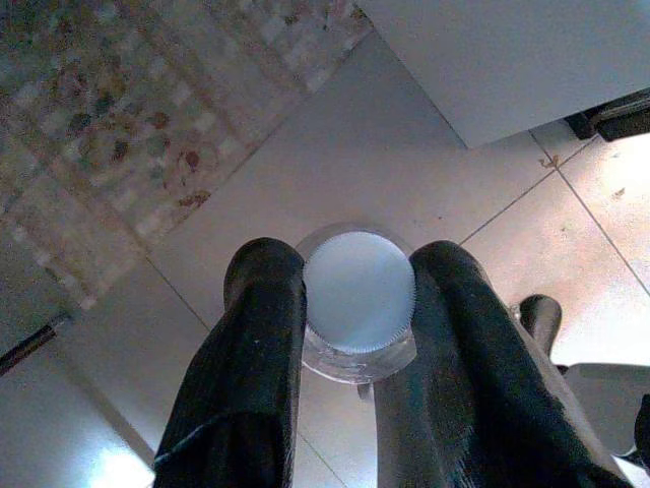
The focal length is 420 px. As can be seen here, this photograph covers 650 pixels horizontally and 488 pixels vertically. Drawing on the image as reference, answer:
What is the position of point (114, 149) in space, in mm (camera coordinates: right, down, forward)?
(-322, -138, 618)

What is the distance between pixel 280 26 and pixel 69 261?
48.4 cm

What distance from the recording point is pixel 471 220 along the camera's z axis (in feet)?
2.01

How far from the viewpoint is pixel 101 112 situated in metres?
0.61

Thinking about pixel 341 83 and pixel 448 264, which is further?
pixel 341 83

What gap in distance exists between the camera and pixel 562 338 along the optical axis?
0.63 metres

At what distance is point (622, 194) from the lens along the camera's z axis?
59.5cm

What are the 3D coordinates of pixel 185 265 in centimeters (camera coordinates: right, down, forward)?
(-22.2, 3.8, 64.2)

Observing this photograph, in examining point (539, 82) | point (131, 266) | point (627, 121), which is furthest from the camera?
point (131, 266)

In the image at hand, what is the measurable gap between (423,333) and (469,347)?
2.5 centimetres

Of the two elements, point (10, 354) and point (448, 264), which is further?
point (10, 354)

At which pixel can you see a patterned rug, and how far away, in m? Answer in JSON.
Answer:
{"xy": [132, 112], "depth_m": 0.610}

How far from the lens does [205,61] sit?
0.60m

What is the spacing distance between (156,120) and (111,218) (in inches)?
6.57

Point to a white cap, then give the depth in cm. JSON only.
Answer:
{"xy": [359, 292], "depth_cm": 9.3}

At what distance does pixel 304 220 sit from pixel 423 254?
533mm

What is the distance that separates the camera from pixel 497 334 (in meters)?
0.06

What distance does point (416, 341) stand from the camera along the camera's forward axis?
93 millimetres

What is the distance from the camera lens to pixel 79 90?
606 mm
